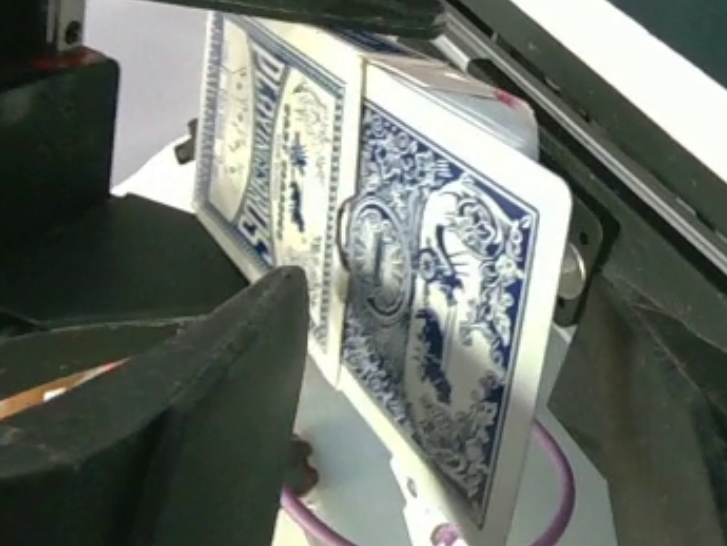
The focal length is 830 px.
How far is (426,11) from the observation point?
16.8 cm

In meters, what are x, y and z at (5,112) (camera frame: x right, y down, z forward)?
(-0.073, -0.033, 0.176)

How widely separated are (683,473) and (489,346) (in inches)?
1.55

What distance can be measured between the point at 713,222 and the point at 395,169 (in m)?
0.23

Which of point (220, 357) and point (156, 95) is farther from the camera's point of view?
point (156, 95)

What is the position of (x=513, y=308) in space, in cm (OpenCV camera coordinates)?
(2.1, 0.5, 11.7)

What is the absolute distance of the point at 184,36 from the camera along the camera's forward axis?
2.097 feet

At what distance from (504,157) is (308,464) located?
0.73 m

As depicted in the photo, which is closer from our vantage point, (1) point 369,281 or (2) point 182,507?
(2) point 182,507

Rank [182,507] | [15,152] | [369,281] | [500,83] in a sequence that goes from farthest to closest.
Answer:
[500,83] → [15,152] → [369,281] → [182,507]

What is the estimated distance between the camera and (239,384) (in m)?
0.11

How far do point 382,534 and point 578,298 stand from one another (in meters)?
0.37

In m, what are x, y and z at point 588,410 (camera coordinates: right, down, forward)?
(0.113, 0.068, 0.412)

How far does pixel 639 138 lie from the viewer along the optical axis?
35.0 cm

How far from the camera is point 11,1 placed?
0.577 feet

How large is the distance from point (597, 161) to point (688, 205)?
2.19 inches

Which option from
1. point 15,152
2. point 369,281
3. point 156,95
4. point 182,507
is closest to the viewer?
point 182,507

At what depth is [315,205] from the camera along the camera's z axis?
0.16 metres

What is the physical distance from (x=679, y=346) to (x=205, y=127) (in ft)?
0.44

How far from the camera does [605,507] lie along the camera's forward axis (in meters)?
0.42

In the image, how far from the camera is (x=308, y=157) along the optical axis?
16.2cm

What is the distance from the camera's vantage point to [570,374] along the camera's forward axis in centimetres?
42.0

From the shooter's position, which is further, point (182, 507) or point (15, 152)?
point (15, 152)
